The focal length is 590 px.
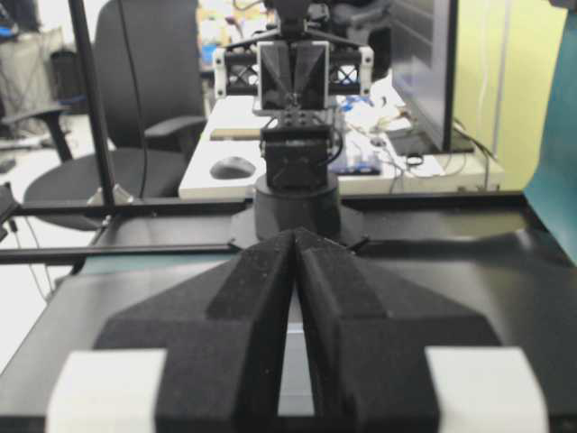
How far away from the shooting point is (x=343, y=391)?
80 millimetres

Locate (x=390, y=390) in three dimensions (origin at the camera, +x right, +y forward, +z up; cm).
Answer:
(1.4, 7.7, -2.2)

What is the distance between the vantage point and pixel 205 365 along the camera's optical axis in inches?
3.08

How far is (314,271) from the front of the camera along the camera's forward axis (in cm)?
11.3

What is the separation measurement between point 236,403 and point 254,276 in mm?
34

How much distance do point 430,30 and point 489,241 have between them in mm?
515

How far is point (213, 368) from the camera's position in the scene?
0.078 m

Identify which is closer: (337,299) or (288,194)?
(337,299)

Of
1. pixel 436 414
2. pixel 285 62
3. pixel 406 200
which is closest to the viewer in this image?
pixel 436 414

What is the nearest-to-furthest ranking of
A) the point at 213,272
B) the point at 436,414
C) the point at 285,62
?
the point at 436,414 → the point at 213,272 → the point at 285,62

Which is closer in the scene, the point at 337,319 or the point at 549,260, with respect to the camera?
the point at 337,319

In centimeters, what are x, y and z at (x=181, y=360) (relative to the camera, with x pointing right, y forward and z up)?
(-1.4, 7.9, -1.8)

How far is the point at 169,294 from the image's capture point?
9.7 cm

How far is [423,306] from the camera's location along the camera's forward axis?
0.090m

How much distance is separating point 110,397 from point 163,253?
0.772 metres

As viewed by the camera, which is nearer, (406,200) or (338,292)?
(338,292)

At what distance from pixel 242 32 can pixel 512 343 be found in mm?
1990

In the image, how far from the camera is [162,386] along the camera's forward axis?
0.256ft

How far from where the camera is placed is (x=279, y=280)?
0.116m

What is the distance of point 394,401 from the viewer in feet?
0.253

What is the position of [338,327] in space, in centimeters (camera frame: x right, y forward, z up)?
(0.8, 8.3, -1.5)
